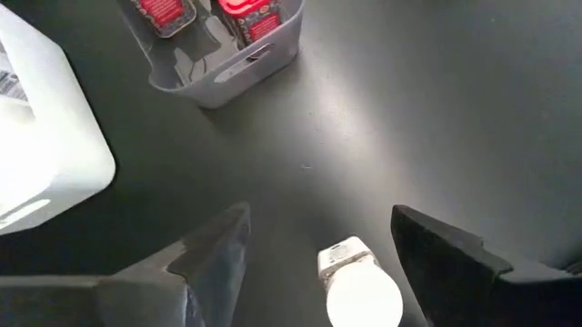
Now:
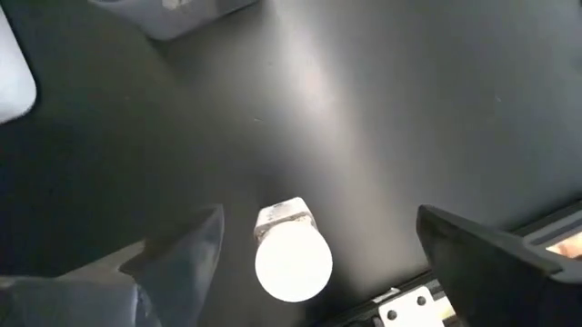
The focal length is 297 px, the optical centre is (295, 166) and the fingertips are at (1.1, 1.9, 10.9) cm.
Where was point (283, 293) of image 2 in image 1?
out of view
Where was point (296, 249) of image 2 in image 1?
[365, 290]
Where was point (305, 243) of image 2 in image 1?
[372, 283]
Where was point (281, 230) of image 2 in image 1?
[346, 272]
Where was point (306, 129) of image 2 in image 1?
[351, 170]
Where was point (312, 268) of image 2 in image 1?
[383, 307]
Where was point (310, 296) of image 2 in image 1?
out of view
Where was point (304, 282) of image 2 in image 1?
[377, 320]
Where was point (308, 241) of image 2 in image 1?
[375, 281]
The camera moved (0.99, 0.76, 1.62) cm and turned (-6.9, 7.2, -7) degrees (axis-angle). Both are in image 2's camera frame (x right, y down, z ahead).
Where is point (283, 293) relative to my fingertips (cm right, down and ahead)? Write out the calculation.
Match in image 1: out of view, so can't triangulate
Depth by eye: about 17.0 cm
Right of the camera = (x - centre x) * depth / focal length = (283 - 295) * 17.0 / 297 = -0.7 cm
Down from the camera = (y - centre y) * depth / focal length = (293 - 166) * 17.0 / 297 = 7.3 cm
Offset = (right, down, depth) - fingertips = (-0.7, 7.3, 17.0) - (1.1, 1.9, 10.9) = (-1.8, 5.4, 6.1) cm
Between the fingers? no
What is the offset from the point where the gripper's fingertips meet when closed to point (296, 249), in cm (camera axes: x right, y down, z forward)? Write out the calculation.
Match in image 1: (365, 290)
Lens distortion: small
Without the rotation = (365, 290) rotated by (6.9, -7.2, 7) degrees = (312, 253)
Disparity in x = 312 - 296 = 16 px
Pixels from centre = 312 - 295 = 17 px
Depth = (focal length * move right - pixels from centre * move ahead) / disparity = (297 * 0.99 - 17 * 1.62) / 16 = (294.03 - 27.54) / 16 = 266.49 / 16 = 16.7 cm
Right of the camera = (x - centre x) * depth / focal length = (296 - 295) * 16.7 / 297 = 0.1 cm
Down from the camera = (y - centre y) * depth / focal length = (249 - 166) * 16.7 / 297 = 4.7 cm
Offset = (right, down, depth) - fingertips = (0.1, 4.7, 16.7) - (1.1, 1.9, 10.9) = (-1.0, 2.8, 5.8) cm
Between the fingers? no
